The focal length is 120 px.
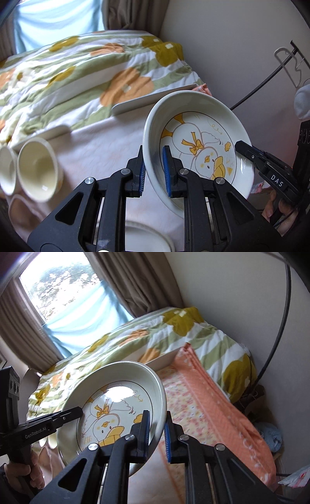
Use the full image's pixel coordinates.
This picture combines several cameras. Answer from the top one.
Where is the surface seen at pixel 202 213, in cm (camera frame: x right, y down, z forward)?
(2.4, 4.7, 4.1)

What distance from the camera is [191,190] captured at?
0.190 ft

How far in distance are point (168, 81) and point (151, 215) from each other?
0.596m

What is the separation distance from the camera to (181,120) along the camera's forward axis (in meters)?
0.153

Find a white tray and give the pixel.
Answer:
[155, 101]

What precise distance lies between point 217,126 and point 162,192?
135 millimetres

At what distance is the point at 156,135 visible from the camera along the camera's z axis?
0.124 metres

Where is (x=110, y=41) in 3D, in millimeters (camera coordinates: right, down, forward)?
(-309, -544, 673)

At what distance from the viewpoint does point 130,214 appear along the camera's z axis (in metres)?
0.170

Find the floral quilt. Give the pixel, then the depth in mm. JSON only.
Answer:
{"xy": [77, 74], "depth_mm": 418}

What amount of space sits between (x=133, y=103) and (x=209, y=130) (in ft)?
0.564

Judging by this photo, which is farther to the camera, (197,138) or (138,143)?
(138,143)

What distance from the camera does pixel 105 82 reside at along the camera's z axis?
527mm

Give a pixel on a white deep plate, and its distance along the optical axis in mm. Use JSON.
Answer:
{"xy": [196, 124], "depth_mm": 158}

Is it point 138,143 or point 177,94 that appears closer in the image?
point 177,94

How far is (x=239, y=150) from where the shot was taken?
14.6 centimetres

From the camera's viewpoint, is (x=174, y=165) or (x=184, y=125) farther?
(x=184, y=125)

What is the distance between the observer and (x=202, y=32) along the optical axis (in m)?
0.656

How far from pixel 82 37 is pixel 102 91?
594mm

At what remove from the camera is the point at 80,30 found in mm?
763
